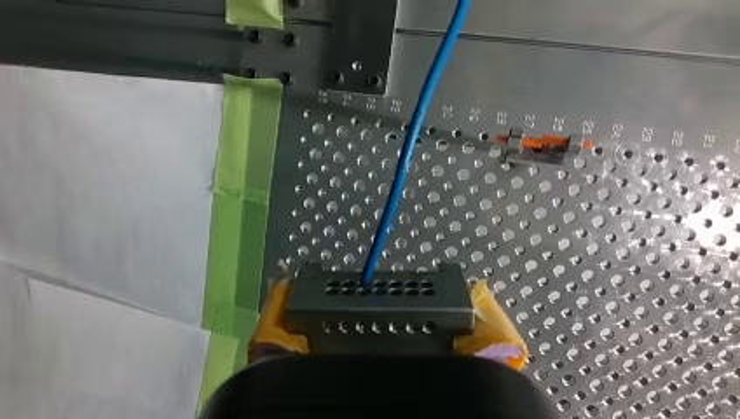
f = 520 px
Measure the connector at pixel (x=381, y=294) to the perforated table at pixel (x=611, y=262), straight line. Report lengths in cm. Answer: 31.4 centimetres.
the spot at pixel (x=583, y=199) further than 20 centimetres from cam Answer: Yes.
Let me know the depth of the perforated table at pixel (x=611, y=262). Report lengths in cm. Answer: 38.3 centimetres.
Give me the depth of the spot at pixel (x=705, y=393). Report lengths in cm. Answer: 37.9 centimetres.
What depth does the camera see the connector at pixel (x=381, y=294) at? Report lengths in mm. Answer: 121 millimetres.
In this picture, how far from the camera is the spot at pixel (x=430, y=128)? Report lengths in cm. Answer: 40.2 centimetres.
